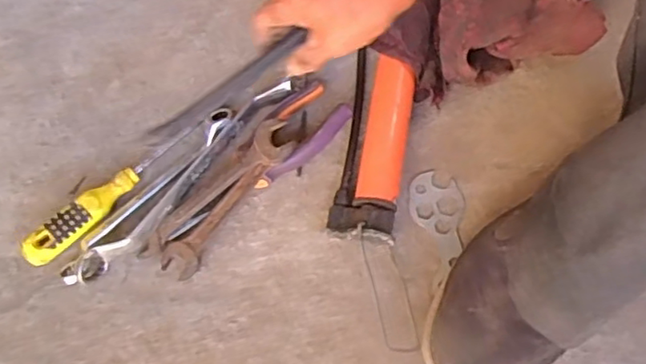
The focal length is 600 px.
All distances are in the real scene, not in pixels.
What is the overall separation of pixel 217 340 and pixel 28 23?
35.0 cm

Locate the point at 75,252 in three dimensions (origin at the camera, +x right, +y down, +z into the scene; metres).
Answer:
(-0.204, 0.059, 0.496)

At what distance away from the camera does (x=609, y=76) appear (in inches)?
20.44

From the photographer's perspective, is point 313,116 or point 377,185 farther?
point 313,116

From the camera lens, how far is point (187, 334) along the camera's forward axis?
473mm

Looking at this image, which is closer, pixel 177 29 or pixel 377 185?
pixel 377 185

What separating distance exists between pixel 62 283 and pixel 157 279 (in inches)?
3.07

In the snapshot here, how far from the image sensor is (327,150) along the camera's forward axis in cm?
51.8

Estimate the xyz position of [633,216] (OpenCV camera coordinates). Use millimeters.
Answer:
(114, 12, 220)

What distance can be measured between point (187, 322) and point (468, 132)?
0.28 metres

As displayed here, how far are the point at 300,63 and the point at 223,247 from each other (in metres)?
0.16

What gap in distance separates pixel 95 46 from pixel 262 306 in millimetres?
291

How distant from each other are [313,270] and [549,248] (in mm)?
237

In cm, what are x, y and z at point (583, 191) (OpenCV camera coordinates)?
(10.7, 0.4, 24.6)

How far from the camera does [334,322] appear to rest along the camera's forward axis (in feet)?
1.55

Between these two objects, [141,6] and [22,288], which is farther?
[141,6]

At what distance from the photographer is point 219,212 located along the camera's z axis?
1.608 ft

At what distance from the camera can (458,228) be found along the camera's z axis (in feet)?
1.60

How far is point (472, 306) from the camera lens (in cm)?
43.1

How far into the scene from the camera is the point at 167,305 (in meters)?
0.48

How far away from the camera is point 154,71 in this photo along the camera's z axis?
554 millimetres
